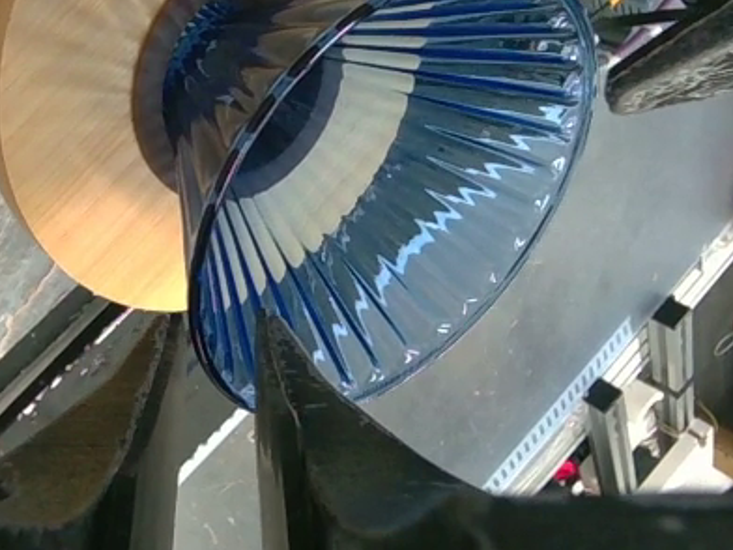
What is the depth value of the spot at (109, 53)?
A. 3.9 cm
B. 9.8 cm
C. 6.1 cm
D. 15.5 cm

D.

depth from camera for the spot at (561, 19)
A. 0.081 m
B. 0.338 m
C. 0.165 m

C.

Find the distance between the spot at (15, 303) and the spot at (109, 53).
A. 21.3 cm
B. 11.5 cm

A.

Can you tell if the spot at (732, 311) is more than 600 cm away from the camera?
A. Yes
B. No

B.

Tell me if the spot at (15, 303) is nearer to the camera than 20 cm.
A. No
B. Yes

A.

